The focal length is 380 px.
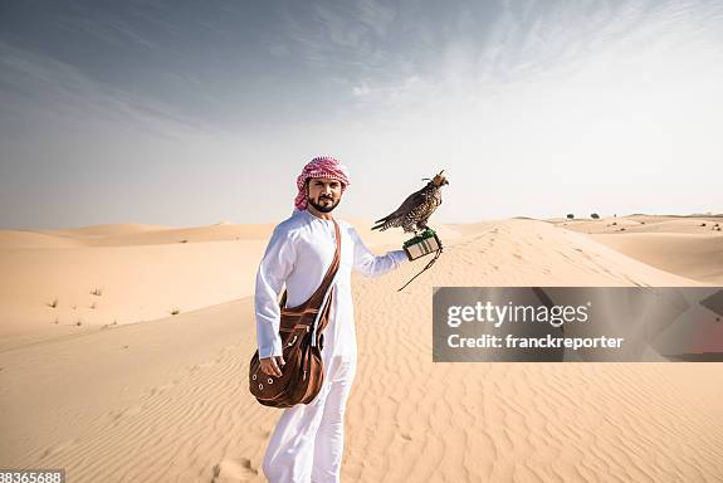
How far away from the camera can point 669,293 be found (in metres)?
8.97

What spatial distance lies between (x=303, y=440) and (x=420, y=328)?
449cm

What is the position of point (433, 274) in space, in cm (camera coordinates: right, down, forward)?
(178, 83, 943)

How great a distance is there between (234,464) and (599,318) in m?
6.76

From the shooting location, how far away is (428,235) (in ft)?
10.2

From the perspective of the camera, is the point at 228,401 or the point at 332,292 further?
the point at 228,401

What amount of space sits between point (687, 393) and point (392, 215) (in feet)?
18.4

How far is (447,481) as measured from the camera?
351 centimetres

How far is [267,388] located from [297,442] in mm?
491

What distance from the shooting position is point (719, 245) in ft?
84.5

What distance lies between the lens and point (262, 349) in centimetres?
244

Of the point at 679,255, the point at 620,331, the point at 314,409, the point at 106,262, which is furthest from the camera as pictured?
the point at 679,255

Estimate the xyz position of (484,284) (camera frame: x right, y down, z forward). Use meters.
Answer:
(2.70, 0.95, 8.34)

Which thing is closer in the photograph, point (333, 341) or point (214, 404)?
point (333, 341)

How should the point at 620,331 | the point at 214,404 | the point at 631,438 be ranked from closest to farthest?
the point at 631,438, the point at 214,404, the point at 620,331

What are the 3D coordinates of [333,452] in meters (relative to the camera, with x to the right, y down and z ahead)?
(-0.21, 1.58, 2.86)

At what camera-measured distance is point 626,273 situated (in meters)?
10.5

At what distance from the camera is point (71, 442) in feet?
15.9

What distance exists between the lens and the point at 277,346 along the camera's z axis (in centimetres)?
245

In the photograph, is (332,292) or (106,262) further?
(106,262)

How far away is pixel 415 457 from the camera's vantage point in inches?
150

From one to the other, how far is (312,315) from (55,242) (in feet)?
153

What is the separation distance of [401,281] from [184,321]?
6551mm
